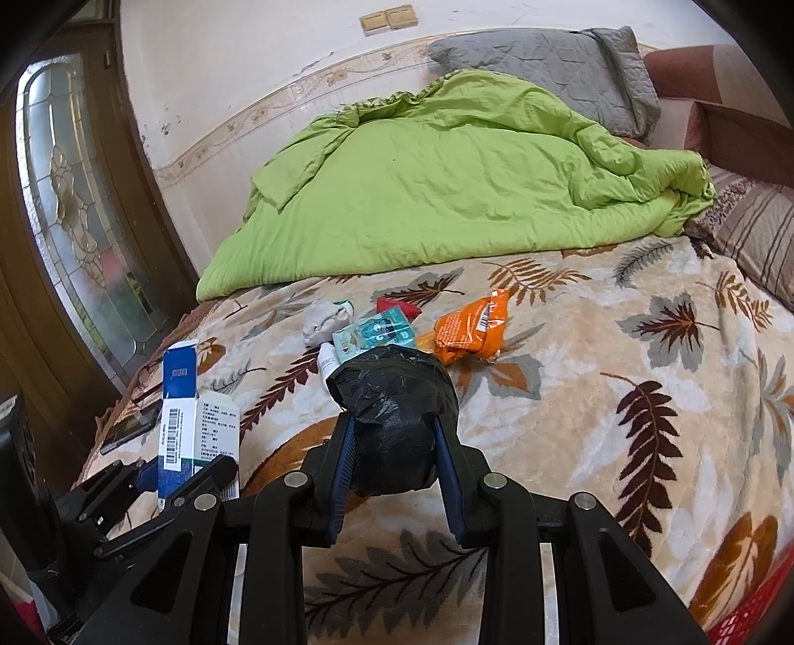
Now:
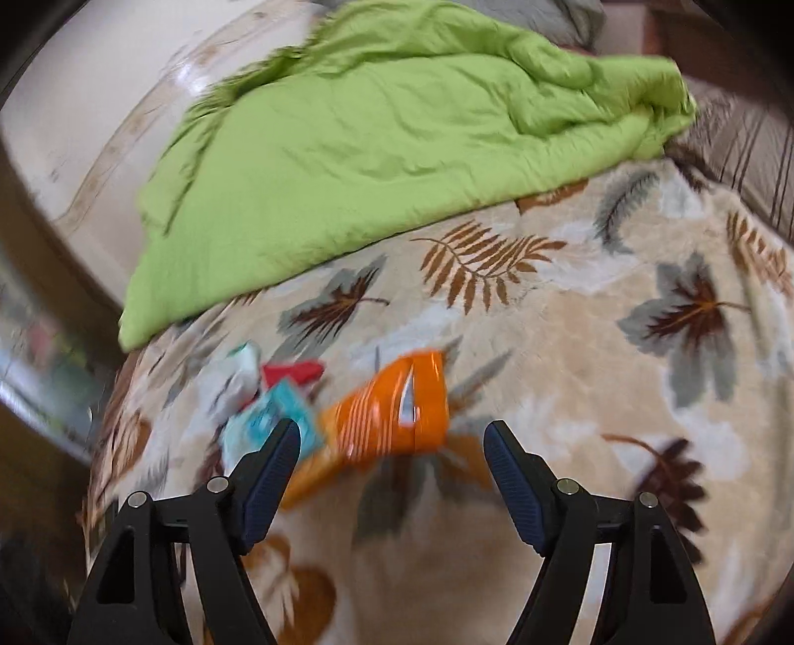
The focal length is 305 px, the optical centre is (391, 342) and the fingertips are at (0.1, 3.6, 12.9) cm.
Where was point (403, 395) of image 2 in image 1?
[481, 315]
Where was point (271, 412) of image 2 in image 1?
[382, 323]
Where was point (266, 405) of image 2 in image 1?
[378, 319]
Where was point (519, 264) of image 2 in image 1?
[556, 281]
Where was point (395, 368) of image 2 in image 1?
[477, 303]
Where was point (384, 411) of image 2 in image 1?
[468, 322]
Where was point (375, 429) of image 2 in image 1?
[462, 332]
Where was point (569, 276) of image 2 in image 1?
[588, 293]
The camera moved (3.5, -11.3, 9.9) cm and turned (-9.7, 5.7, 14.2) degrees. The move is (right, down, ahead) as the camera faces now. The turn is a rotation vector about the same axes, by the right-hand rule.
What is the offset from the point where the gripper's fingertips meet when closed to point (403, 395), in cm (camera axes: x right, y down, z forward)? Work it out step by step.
Same point in image 1: (481, 315)
Lens distortion: small
With the camera's turn undone = (481, 315) rotated by (9.7, -5.7, -14.2) degrees = (436, 245)
Shift in y = 245 - 395 = -150 px
Pixels from centre = 245 - 342 = -97 px
Depth = (focal length × move down - pixels from centre × move ahead) / shift = (305 × (-11.3) - (-97) × 9.9) / (-150) = (-3446.5 - (-960.3)) / (-150) = -2486.2 / (-150) = 16.6 cm
Right of the camera = (x - centre x) × depth / focal length = (403 - 391) × 16.6 / 305 = 0.7 cm
Down from the camera = (y - centre y) × depth / focal length = (395 - 342) × 16.6 / 305 = 2.9 cm
From the fingertips = (right, down, depth) - fingertips = (0.7, 2.9, 16.6) - (0.1, 3.6, 12.9) = (0.6, -0.7, 3.7) cm
Would closing now pinch that exact spot? no
